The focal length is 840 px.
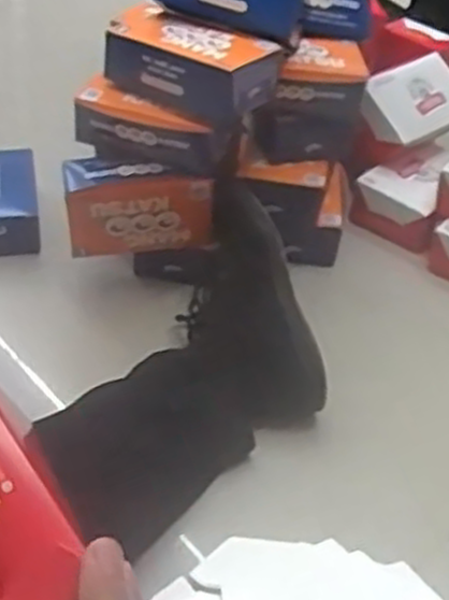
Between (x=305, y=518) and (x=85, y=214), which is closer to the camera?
(x=305, y=518)

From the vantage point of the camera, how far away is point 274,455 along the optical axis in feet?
2.934

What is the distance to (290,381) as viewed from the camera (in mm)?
893

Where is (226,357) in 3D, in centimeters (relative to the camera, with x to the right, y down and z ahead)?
(0.0, 5.8, 89.2)

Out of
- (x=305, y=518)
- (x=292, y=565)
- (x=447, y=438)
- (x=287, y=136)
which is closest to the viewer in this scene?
(x=292, y=565)

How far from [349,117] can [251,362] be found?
360 mm

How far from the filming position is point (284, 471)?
2.897 ft

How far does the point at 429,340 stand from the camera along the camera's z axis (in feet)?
3.414

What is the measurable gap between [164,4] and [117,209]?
0.250 meters

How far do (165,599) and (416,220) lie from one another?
2.028ft

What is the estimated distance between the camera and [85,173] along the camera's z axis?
0.957 meters

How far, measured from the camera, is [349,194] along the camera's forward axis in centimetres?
118.1

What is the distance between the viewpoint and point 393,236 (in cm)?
117.3

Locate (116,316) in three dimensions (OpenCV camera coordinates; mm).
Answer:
(-132, 20, 1026)

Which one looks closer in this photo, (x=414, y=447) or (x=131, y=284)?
(x=414, y=447)

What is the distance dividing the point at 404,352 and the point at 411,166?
0.326 metres

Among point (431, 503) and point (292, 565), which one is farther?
point (431, 503)

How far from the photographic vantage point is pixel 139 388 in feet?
2.816

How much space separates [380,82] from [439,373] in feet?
1.393

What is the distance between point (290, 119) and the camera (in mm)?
1042

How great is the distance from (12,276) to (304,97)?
0.430 metres

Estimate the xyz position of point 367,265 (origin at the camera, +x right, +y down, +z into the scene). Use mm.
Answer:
(189, -49, 1142)

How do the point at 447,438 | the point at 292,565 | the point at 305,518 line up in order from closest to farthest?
the point at 292,565 → the point at 305,518 → the point at 447,438
